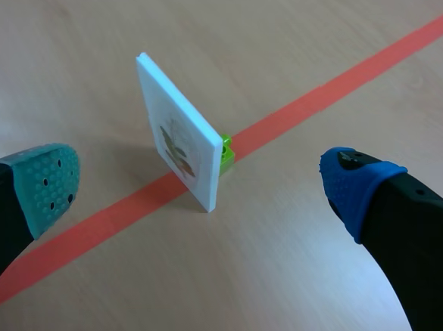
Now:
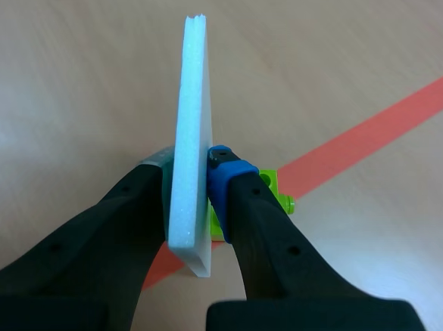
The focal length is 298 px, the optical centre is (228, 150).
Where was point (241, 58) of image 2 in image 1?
[198, 60]
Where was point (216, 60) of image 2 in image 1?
[178, 62]
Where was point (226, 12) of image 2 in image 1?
[186, 24]
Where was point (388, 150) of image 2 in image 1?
[312, 121]
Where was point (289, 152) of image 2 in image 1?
[235, 127]
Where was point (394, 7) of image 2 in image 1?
[323, 9]
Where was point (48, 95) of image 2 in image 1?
[51, 99]
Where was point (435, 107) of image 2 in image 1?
[351, 86]
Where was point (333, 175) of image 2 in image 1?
[268, 142]
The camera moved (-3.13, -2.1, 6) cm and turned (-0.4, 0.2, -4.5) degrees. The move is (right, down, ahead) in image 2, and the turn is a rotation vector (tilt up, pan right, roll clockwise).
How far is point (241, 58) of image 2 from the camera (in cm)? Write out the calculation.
In image 1: (198, 60)
Lens distortion: small
Corrected for the turn = (198, 60) rotated by (0.4, -0.2, 4.5) degrees = (204, 56)
Disparity in x = 204 - 241 = -37 px
Pixels from centre = 204 - 228 = -24 px
Depth = (focal length * move right - pixels from centre * move ahead) / disparity = (298 * (-3.13) - (-24) * 6) / (-37) = (-932.74 - (-144)) / (-37) = -788.74 / (-37) = 21.3 cm
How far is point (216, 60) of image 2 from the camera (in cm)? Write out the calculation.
In image 1: (178, 62)
Lens distortion: small
Corrected for the turn = (178, 62) rotated by (0.4, -0.2, 4.5) degrees = (184, 56)
Disparity in x = 184 - 216 = -32 px
Pixels from centre = 184 - 228 = -44 px
Depth = (focal length * move right - pixels from centre * move ahead) / disparity = (298 * (-3.13) - (-44) * 6) / (-32) = (-932.74 - (-264)) / (-32) = -668.74 / (-32) = 20.9 cm
